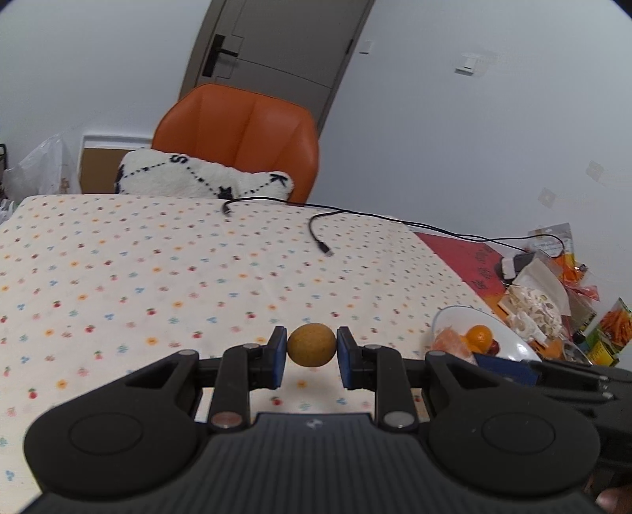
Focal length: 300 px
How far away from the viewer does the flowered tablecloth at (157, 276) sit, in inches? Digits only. 9.8
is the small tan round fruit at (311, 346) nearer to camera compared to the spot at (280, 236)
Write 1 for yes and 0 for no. 1
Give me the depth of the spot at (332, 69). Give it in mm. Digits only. 1472
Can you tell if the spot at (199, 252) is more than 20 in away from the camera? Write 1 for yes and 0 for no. 0
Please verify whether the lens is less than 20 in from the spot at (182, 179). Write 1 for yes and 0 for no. 0
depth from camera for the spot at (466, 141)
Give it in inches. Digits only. 36.9
